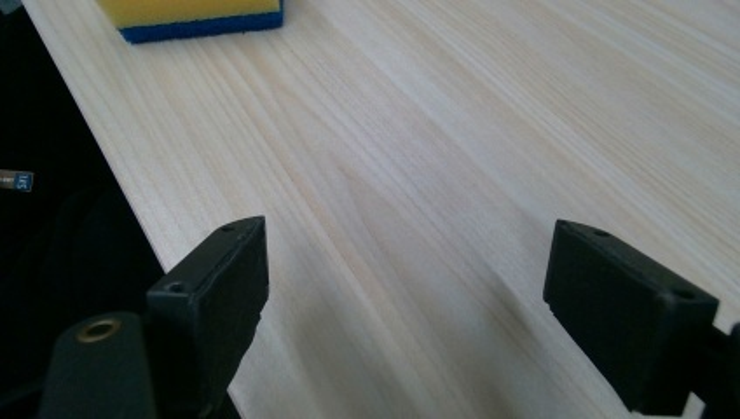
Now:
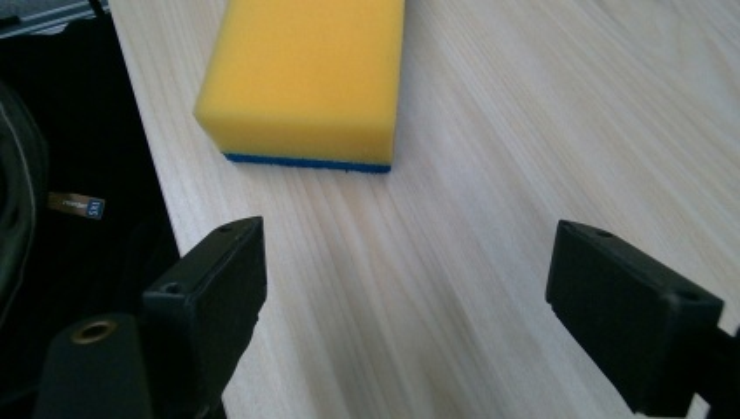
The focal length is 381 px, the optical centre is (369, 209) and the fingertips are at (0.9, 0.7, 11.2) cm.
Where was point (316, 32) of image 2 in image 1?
out of view
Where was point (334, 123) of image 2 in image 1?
out of view
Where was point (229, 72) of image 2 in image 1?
out of view
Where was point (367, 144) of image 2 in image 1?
out of view
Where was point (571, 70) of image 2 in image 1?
out of view
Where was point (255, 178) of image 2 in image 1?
[160, 60]
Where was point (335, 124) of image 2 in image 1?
out of view
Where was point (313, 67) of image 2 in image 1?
out of view
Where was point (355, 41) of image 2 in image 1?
out of view
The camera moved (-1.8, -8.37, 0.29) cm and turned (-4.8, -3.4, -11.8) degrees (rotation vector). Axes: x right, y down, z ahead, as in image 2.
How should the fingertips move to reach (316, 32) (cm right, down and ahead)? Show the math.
Match in image 1: out of view, so can't triangulate
Depth by eye ≈ 14.1 cm
Right of the camera = (x - centre x) · depth / focal length = (316 - 369) · 14.1 / 381 = -2.0 cm
Down from the camera = (y - centre y) · depth / focal length = (32 - 209) · 14.1 / 381 = -6.6 cm
From the fingertips = (right, down, depth) - fingertips = (-2.0, -6.6, 14.1) - (0.9, 0.7, 11.2) = (-2.9, -7.3, 2.9) cm
Would the fingertips close on that exact spot? no
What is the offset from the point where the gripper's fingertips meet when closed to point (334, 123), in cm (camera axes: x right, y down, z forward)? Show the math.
Match in image 1: out of view, so can't triangulate
Depth by eye ≈ 12.9 cm
Right of the camera = (x - centre x) · depth / focal length = (334 - 369) · 12.9 / 381 = -1.2 cm
Down from the camera = (y - centre y) · depth / focal length = (123 - 209) · 12.9 / 381 = -2.9 cm
From the fingertips = (right, down, depth) - fingertips = (-1.2, -2.9, 12.9) - (0.9, 0.7, 11.2) = (-2.1, -3.6, 1.7) cm
Would the fingertips close on that exact spot? no
